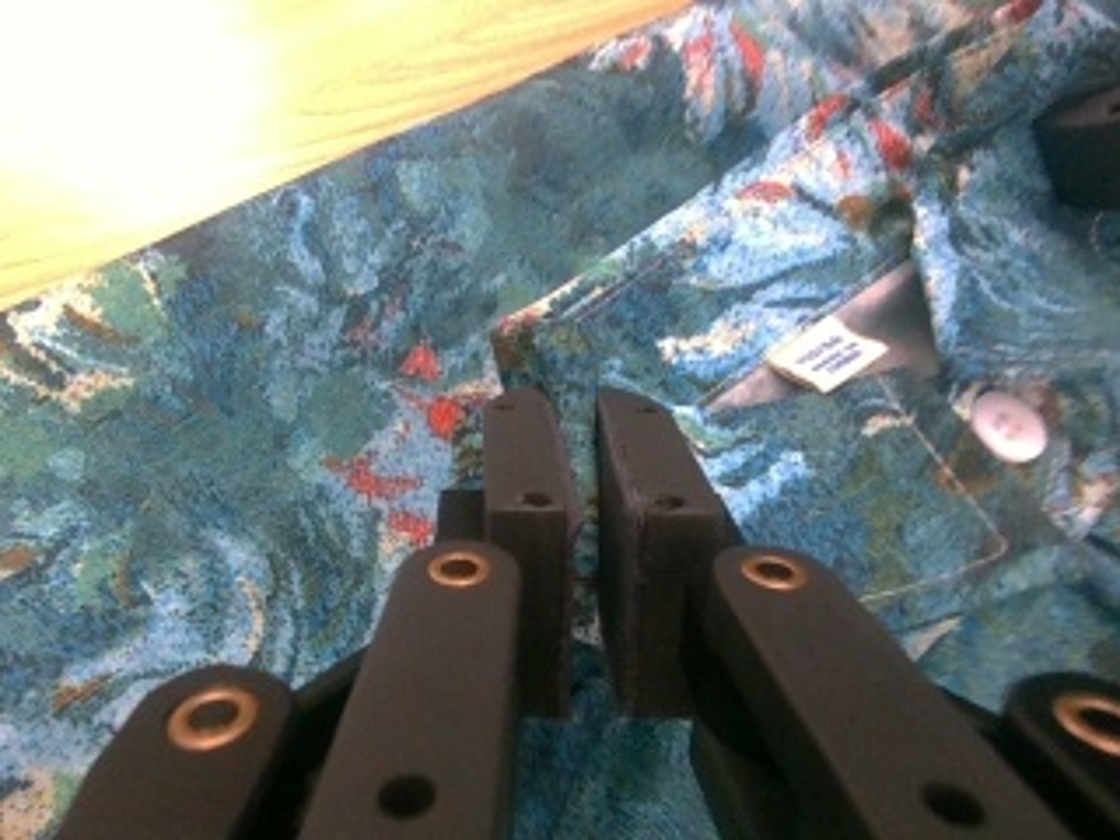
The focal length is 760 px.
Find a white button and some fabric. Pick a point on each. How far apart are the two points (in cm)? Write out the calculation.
White button: pixel (1009, 425), depth ~ 12.2 cm
Fabric: pixel (99, 502), depth ~ 11.4 cm
Gap in the image plane ~ 14.4 cm
Depth gap = 12.2 - 11.4 = 0.8 cm
Total distance = sqrt(gap in the image plane**2 + depth gap**2) = sqrt(14.4**2 + 0.8**2) = 14.4 cm
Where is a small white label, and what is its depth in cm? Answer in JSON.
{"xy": [827, 355], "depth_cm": 12.6}
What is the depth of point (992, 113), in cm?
14.4
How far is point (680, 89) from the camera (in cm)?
16.8
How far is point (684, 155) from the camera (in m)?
0.168
